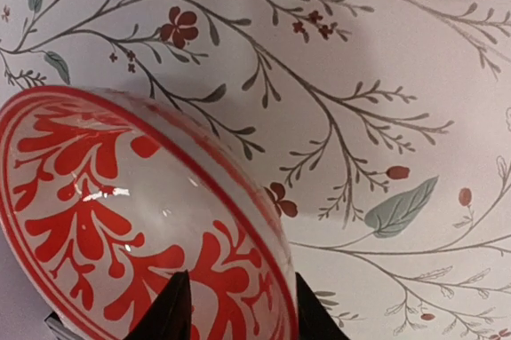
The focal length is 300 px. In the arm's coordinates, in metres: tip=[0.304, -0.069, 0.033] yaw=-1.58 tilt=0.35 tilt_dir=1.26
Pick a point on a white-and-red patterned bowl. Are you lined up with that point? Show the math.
White-and-red patterned bowl: pixel (118, 195)
Going straight down, the gripper lands at: (243, 270)
Gap right in the image: about -0.057 m
Gap up in the image: about 0.015 m
Image right, in the arm's axes = (cos(yaw), sin(yaw)) = (cos(-1.58), sin(-1.58)) = (-0.009, -1.000)
Image up, in the arm's axes = (-sin(yaw), cos(yaw)) = (1.000, -0.009)
Move = gap right * image right + gap up * image up = -0.057 * (-0.009, -1.000) + 0.015 * (1.000, -0.009) = (0.016, 0.057) m
Goal = tip + move = (0.304, -0.069) + (0.016, 0.057) = (0.320, -0.012) m
Distance to move = sqrt(0.016^2 + 0.057^2) = 0.059 m
Lined up (within 0.02 m)? 0.059 >= 0.02, so no
